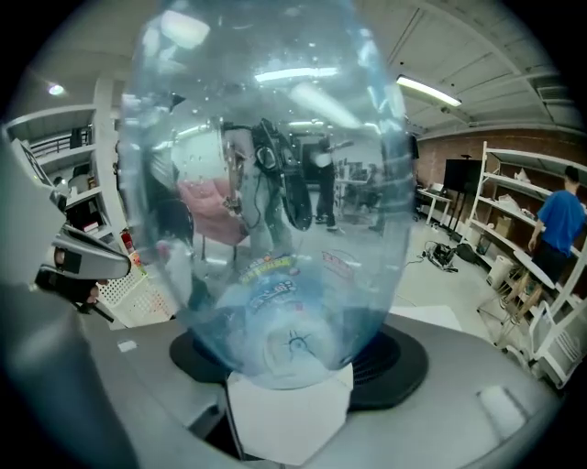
<question>Find the depth of the spot at pixel x=407, y=254.</question>
<answer>1.54 m</answer>
<question>Find the depth of the spot at pixel x=400, y=284.</question>
<answer>1.09 m</answer>
<question>Find the depth of the spot at pixel x=410, y=267.</question>
<answer>1.31 m</answer>
